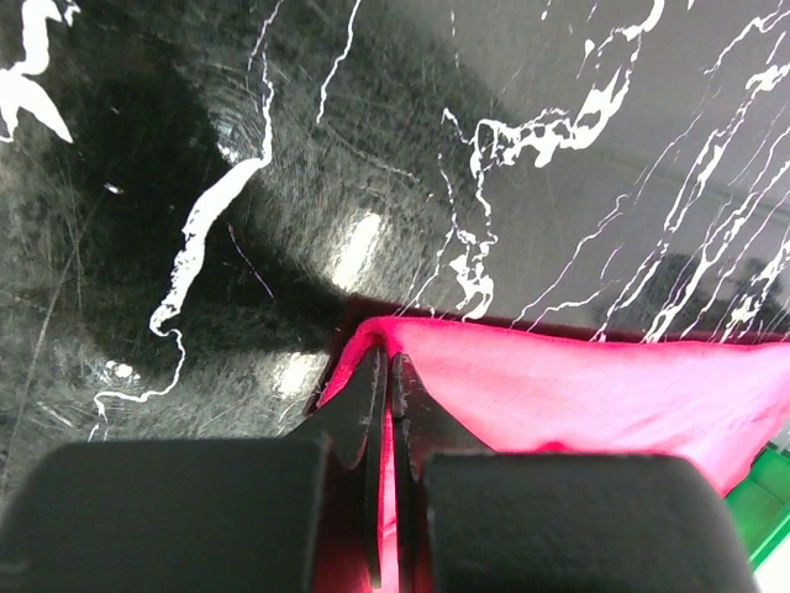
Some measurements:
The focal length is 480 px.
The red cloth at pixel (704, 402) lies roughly 316 mm from the fingertips.
